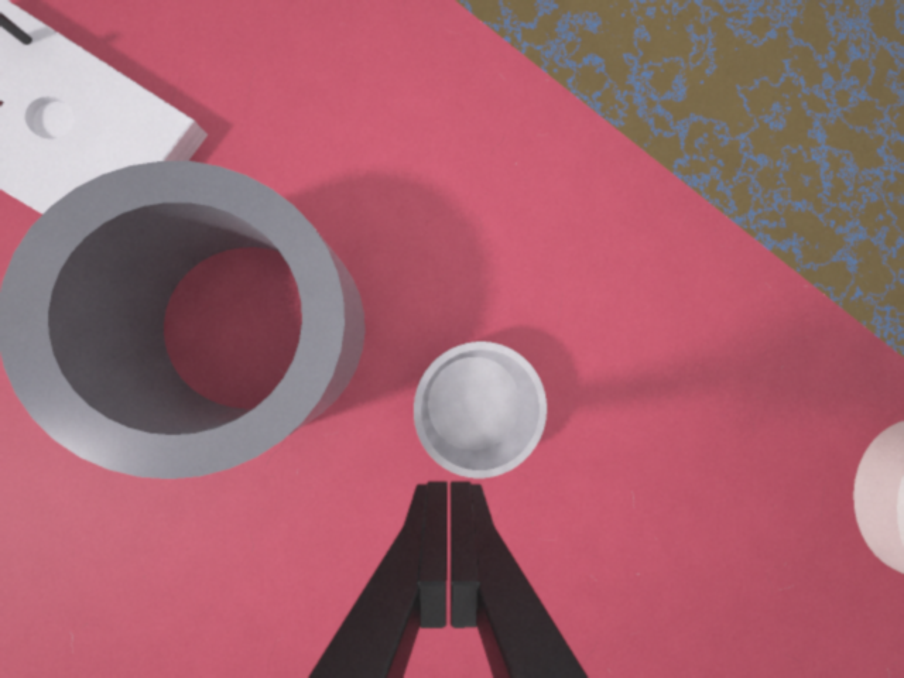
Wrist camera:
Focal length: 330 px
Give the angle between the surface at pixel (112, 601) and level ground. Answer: 0°
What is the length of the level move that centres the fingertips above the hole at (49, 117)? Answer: 21.9 cm
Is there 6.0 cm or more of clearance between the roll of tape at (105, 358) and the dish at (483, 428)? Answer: no
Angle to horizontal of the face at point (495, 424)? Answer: 0°
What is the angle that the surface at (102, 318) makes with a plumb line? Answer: 0°
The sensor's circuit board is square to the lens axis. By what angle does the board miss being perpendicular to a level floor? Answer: 83°
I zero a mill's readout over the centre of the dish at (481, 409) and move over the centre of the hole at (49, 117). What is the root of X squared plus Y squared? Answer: 22.1 cm
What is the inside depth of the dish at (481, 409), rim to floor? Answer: 1.7 cm
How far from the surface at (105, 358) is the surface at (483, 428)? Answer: 15.3 cm
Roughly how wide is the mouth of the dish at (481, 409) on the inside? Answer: 5.4 cm
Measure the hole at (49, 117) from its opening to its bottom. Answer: 0.3 cm
